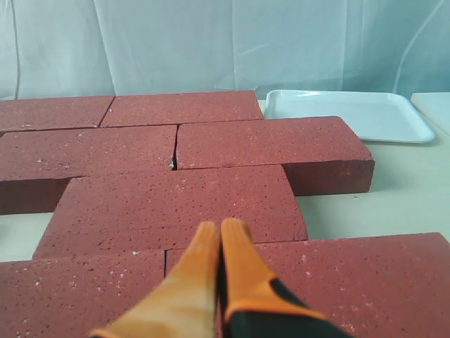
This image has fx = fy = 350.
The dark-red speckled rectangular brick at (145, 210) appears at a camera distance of 13.3 inches.
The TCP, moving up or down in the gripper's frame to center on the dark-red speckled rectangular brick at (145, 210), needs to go 3.8 inches down.
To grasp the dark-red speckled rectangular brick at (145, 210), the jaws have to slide left.
